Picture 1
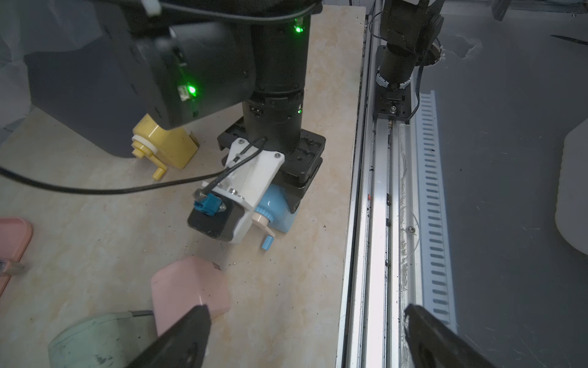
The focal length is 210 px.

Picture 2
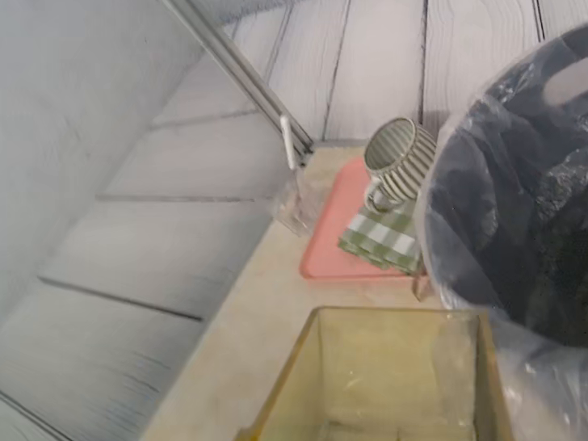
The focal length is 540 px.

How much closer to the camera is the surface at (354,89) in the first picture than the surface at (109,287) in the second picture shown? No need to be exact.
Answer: 0.43 m
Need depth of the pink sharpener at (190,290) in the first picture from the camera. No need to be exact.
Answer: 0.21 m
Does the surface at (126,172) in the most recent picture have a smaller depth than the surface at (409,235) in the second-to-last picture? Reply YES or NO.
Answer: NO
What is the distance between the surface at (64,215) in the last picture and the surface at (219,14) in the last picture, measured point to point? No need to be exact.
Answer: 0.36 m
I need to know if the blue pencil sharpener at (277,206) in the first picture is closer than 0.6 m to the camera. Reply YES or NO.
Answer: YES
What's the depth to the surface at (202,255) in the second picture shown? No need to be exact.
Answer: 0.93 m
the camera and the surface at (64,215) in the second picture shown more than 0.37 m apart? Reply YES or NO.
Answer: YES
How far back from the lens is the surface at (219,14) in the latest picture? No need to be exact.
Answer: 0.86 m
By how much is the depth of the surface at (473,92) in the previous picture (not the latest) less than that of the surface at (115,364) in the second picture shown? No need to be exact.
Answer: 0.42 m
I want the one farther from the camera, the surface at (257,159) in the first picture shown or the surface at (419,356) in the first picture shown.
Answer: the surface at (257,159) in the first picture shown
